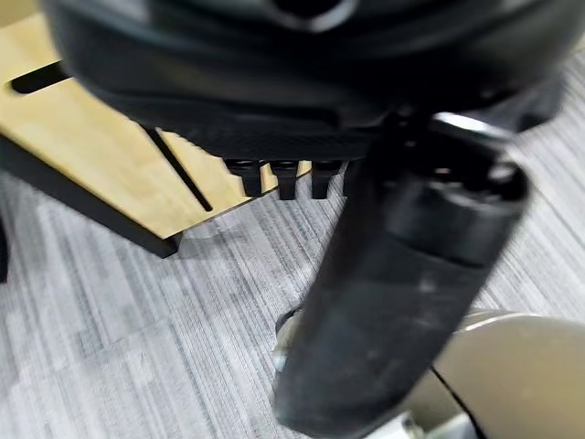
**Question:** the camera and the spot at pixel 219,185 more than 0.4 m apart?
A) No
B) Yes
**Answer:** B) Yes

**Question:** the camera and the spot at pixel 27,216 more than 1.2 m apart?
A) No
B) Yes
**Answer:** A) No

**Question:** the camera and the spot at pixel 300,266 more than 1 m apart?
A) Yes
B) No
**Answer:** B) No

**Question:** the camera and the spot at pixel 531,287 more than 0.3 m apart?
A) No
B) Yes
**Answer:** B) Yes

